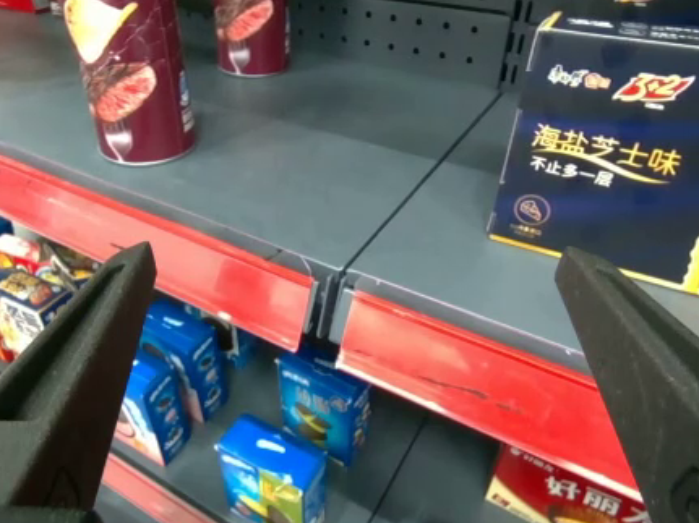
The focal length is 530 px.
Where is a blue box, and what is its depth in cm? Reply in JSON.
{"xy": [271, 465], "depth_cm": 51.0}
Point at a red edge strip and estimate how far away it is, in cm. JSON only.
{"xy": [146, 494], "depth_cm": 64.9}
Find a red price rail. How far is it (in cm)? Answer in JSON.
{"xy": [451, 329], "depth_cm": 25.3}
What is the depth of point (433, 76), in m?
0.49
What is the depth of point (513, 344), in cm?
24.4
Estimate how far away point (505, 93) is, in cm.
46.7
